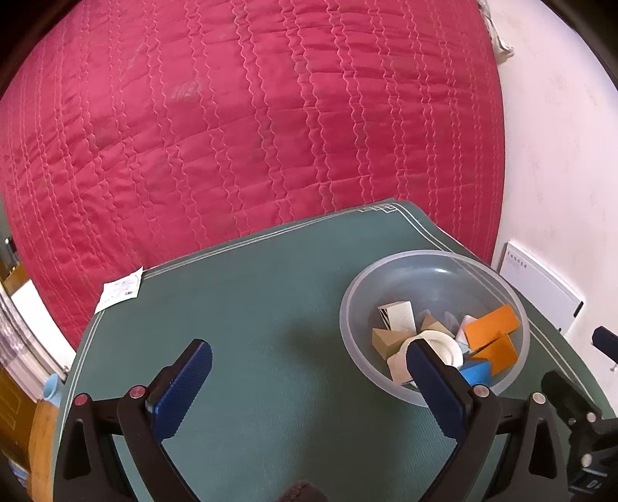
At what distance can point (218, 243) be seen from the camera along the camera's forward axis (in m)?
0.507

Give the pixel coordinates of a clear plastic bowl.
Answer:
(389, 271)

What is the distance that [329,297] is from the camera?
1.065ft

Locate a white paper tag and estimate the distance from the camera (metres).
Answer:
(119,289), 0.419 metres

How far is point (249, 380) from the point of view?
238 mm

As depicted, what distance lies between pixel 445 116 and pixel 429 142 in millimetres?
97

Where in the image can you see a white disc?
(439, 346)

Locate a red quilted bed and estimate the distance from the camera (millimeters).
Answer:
(250, 116), 385 millimeters

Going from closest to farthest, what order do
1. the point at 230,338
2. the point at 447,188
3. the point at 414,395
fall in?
the point at 414,395
the point at 230,338
the point at 447,188

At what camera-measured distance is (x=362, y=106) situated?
0.412 metres

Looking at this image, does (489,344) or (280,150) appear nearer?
(489,344)

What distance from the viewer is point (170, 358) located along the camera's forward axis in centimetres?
27.3

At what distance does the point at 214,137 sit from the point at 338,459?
53.4 cm

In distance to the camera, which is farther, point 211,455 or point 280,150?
point 280,150

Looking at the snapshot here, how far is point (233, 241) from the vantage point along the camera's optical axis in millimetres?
506

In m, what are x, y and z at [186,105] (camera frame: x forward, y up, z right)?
(0.336, 0.326, -0.243)

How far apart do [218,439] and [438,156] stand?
2.333 ft

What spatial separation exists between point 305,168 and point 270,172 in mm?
75

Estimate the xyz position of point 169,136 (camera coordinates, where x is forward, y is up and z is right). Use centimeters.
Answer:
(36.2, 27.0, -28.4)

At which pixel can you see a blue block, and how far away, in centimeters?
[476, 372], 15.9 centimeters

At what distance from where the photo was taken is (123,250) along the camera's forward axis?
1.460 feet

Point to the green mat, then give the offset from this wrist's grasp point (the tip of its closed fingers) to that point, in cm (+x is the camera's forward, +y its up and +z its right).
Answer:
[250,328], offset (17.2, -4.1, -7.8)

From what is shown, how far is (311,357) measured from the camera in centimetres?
25.4
